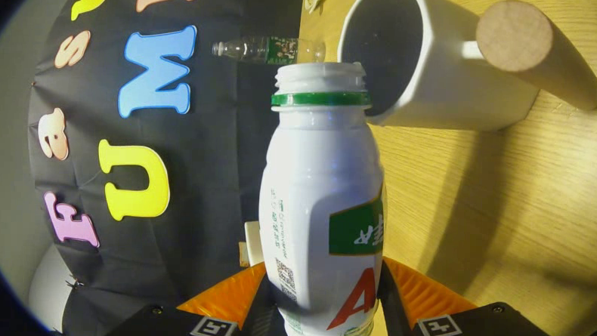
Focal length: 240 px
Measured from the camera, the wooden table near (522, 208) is 9.9 cm away.
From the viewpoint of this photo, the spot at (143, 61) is 64.8 cm away.
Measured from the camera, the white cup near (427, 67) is 6.4 cm away.
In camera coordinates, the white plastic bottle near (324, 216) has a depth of 8.3 cm.
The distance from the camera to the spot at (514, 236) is 10.3 cm.
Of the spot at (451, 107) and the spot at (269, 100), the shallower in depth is the spot at (451, 107).
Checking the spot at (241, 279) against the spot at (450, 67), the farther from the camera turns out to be the spot at (241, 279).
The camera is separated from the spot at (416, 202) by 20.2 cm.
